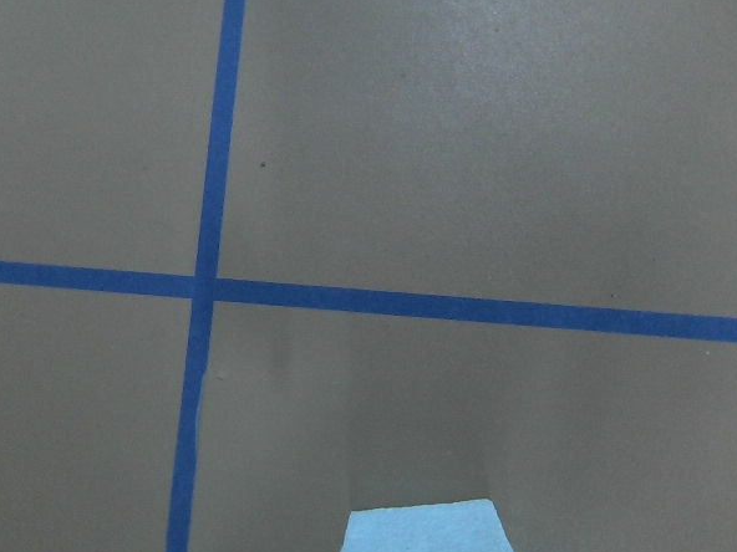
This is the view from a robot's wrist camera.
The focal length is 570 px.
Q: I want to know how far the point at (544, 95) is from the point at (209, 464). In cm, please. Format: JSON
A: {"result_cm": 21.9}
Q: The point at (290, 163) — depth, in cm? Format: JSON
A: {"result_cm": 25.8}
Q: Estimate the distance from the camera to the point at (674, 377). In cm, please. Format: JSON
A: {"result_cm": 24.1}
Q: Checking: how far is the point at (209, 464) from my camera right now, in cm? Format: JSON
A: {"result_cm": 25.3}
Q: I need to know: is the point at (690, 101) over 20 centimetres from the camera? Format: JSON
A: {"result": true}
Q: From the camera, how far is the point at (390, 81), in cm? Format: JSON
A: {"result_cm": 25.7}
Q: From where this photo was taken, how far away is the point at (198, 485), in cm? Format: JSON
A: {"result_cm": 25.3}
